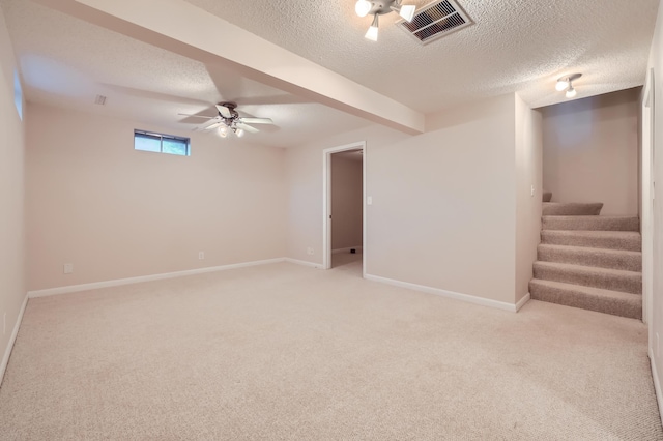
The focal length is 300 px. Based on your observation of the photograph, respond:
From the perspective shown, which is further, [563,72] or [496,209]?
[496,209]

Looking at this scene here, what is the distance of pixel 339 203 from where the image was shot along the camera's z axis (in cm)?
758

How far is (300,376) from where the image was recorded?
198 centimetres

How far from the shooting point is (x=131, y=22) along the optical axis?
161 centimetres

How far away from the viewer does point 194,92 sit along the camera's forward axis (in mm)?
3184

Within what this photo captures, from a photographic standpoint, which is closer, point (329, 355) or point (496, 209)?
point (329, 355)

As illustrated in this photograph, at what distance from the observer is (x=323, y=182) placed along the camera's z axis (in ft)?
17.9

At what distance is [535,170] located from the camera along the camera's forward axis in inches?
149

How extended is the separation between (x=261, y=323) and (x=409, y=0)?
2.81 metres

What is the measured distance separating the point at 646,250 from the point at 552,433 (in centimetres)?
238

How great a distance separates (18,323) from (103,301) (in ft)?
2.65

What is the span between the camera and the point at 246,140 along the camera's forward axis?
5523mm

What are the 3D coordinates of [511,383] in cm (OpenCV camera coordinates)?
(114, 104, 190)

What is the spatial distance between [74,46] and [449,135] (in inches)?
146

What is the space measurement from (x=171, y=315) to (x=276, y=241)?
10.3ft

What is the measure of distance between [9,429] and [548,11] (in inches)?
149

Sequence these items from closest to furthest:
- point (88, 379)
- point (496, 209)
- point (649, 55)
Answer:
1. point (88, 379)
2. point (649, 55)
3. point (496, 209)

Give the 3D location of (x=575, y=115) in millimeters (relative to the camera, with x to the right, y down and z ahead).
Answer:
(3734, -1609, 4570)

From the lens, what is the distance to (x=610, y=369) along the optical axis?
2.06 meters

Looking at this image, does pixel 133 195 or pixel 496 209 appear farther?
pixel 133 195

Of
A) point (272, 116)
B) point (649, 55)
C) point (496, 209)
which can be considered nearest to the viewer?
point (649, 55)

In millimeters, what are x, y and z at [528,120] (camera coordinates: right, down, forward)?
(2327, -1179, 3521)

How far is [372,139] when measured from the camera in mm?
4523
